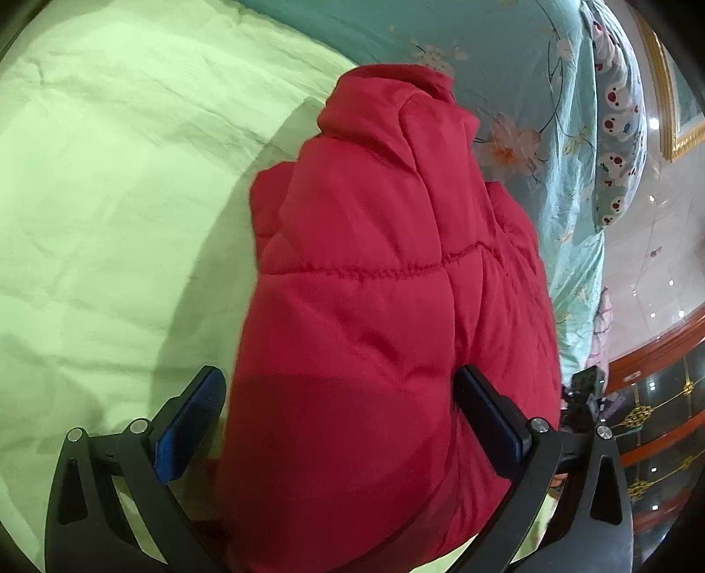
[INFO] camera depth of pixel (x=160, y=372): 8.6 centimetres.
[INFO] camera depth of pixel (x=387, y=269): 9.0 centimetres.
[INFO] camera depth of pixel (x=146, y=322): 8.7 centimetres.
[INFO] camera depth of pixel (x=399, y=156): 9.6 centimetres.
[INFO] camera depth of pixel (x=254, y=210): 13.3 centimetres.
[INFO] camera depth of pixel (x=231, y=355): 11.1 centimetres.
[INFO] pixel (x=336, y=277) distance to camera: 8.5 centimetres.
